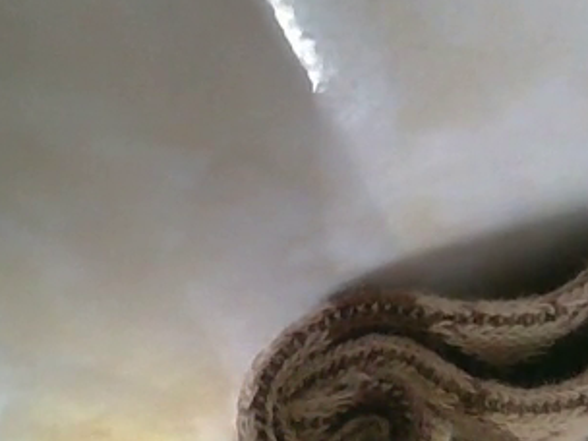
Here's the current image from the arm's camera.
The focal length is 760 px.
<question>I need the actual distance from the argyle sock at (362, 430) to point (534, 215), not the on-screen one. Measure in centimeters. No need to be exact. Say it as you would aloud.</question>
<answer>three centimetres</answer>
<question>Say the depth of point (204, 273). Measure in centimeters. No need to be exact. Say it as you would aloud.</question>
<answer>eight centimetres</answer>
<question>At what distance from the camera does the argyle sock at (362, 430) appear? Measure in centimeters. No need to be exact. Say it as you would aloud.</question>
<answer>nine centimetres</answer>
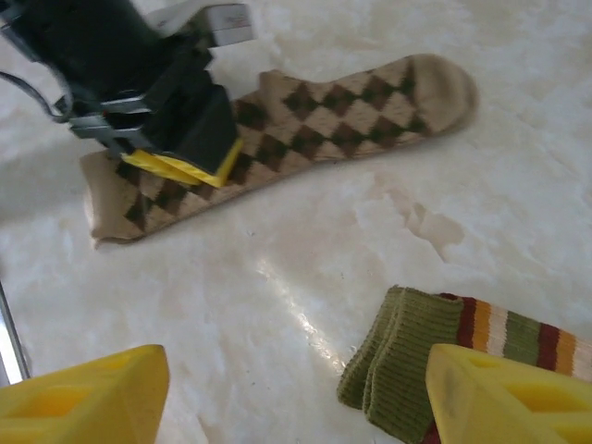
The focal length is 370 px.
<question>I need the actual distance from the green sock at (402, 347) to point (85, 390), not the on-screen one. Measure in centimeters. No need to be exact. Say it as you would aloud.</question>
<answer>sixteen centimetres</answer>
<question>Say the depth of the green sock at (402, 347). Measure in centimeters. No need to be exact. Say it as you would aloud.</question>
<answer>twenty centimetres</answer>
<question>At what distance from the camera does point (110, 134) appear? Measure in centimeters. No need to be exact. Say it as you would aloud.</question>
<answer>twenty centimetres</answer>
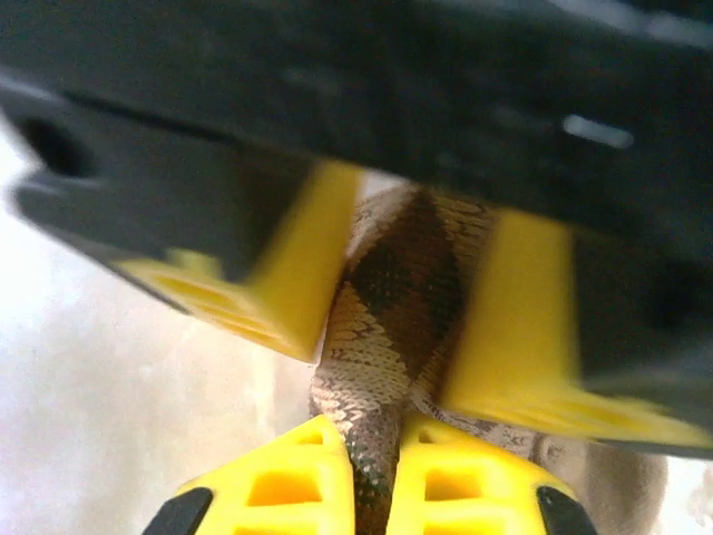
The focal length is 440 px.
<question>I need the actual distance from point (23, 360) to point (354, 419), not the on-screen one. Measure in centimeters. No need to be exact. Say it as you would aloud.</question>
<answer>seven centimetres</answer>
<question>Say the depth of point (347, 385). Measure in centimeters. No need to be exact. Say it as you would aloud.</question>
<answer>eight centimetres</answer>
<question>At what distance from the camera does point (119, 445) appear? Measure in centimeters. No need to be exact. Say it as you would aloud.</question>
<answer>ten centimetres</answer>
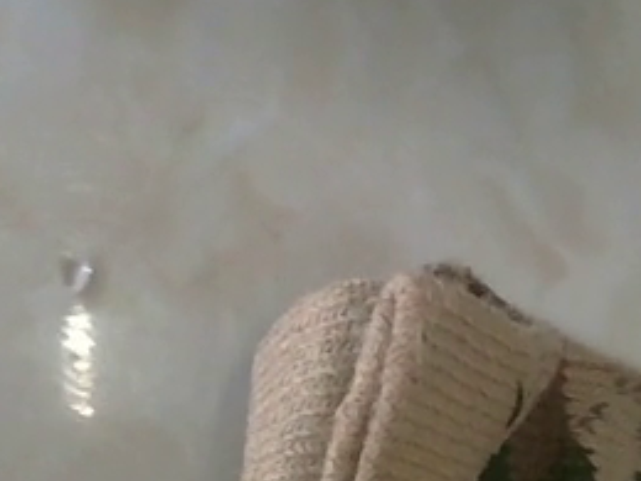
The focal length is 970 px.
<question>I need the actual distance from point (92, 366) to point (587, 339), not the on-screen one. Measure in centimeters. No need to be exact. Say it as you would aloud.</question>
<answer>seven centimetres</answer>
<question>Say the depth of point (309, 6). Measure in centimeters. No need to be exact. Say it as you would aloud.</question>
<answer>fourteen centimetres</answer>
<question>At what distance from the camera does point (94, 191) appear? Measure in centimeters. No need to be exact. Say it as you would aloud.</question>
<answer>twelve centimetres</answer>
